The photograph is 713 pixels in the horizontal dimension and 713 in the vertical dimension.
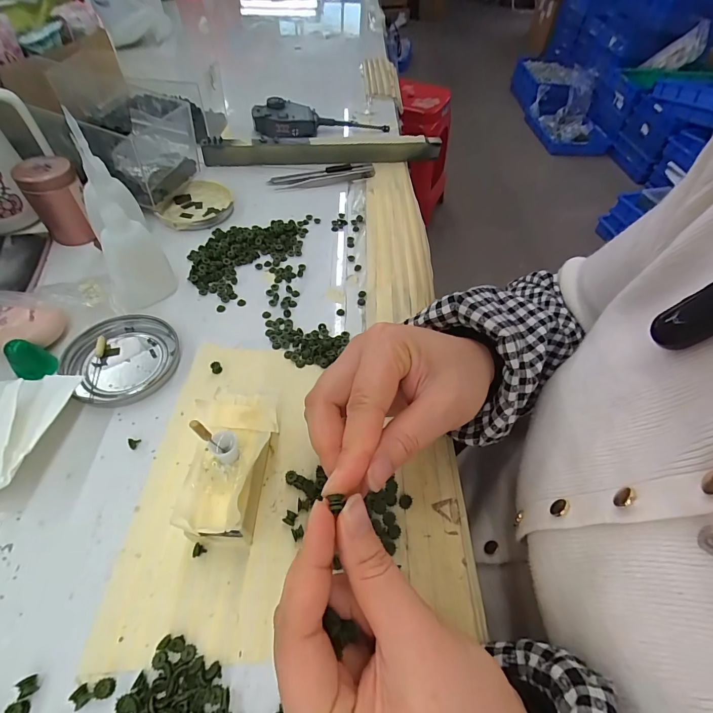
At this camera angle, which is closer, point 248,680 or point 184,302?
point 248,680

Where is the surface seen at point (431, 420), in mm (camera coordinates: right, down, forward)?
(37, 31, 184)

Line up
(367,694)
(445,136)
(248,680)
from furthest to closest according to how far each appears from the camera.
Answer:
(445,136)
(248,680)
(367,694)

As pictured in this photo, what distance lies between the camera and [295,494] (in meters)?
0.232

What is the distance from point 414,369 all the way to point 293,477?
0.106m

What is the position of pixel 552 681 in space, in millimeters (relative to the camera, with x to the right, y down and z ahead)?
(80, 133, 154)

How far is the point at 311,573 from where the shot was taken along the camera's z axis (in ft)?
0.452

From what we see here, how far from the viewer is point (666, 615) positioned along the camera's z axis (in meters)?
0.148

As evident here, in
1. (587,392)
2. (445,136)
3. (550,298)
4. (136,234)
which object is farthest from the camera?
(445,136)

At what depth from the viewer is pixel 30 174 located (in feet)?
1.035

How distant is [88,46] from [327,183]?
0.361 metres

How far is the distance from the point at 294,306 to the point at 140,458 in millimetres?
164

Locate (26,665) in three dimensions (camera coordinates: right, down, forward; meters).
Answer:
(-0.156, 0.147, 0.178)

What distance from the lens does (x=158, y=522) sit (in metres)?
0.219

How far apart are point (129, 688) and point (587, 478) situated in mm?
246

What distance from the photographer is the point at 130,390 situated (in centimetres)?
27.0

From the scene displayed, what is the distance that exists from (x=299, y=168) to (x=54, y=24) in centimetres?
32.7

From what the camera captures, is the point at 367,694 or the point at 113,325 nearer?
the point at 367,694

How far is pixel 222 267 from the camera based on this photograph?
34.6 centimetres

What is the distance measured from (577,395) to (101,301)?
1.138 ft

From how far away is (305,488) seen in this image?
0.758ft

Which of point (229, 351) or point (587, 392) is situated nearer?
point (587, 392)

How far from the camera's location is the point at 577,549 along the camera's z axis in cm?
18.7
